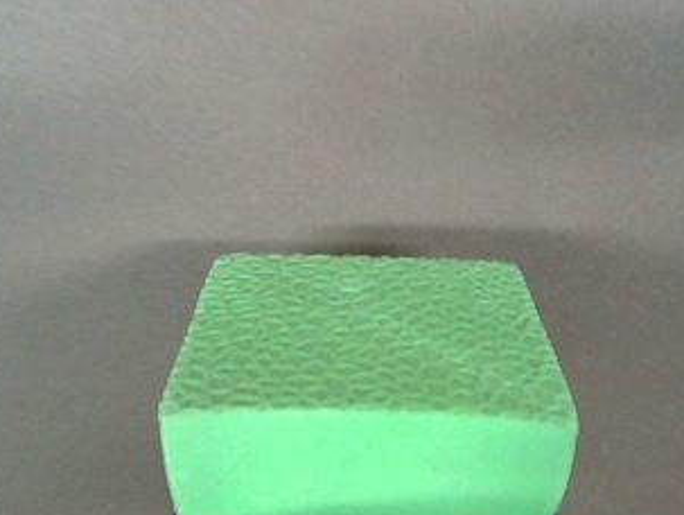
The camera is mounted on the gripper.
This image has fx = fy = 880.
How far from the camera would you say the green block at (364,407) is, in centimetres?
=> 12.4 cm.
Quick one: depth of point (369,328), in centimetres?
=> 14.8 cm.
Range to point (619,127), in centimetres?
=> 21.2 cm.
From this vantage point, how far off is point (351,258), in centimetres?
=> 17.6 cm.
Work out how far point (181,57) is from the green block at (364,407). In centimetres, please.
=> 11.8 cm.
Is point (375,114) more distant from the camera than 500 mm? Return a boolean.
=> False
